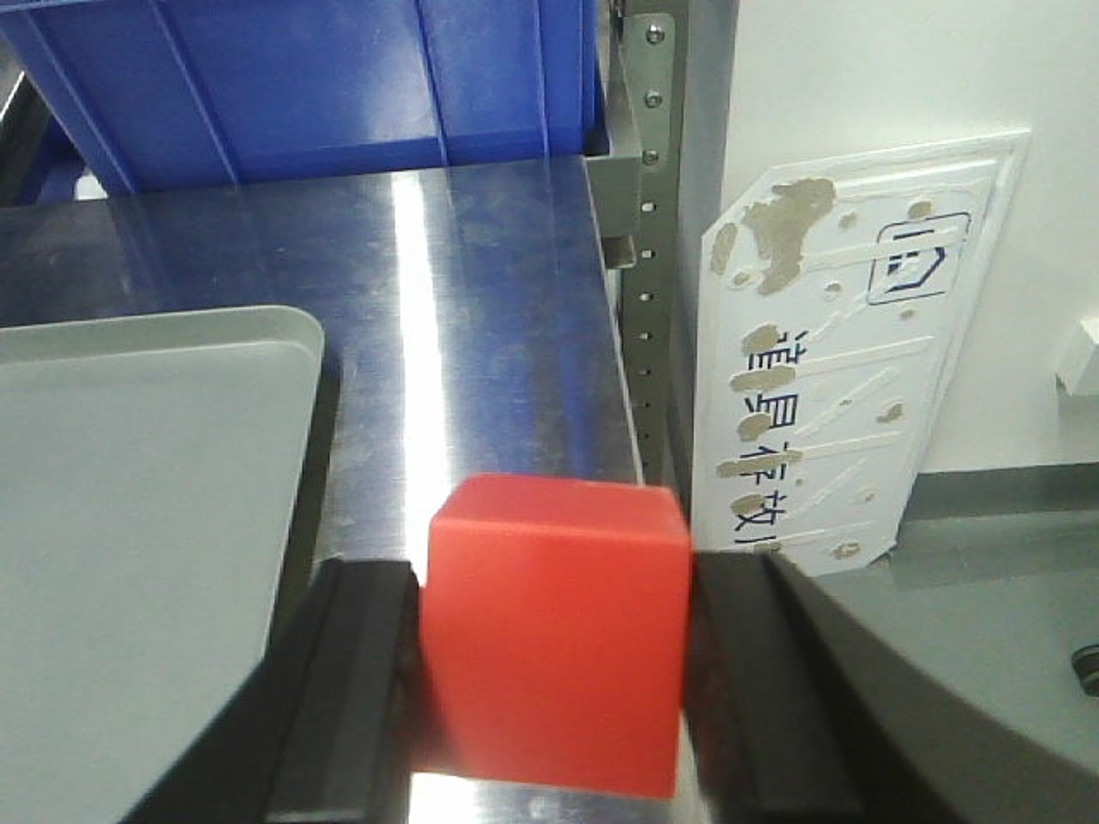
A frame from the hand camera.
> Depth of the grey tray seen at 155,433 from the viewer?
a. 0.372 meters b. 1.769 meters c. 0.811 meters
a.
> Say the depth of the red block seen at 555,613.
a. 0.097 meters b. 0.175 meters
a.
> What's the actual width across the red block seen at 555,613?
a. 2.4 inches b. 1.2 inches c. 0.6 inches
b.
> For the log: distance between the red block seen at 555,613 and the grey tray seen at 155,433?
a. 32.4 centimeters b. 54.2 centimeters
a.
